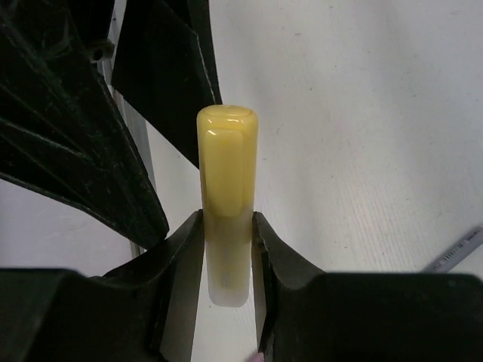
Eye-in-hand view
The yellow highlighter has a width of 21 mm.
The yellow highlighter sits 115 mm from the camera.
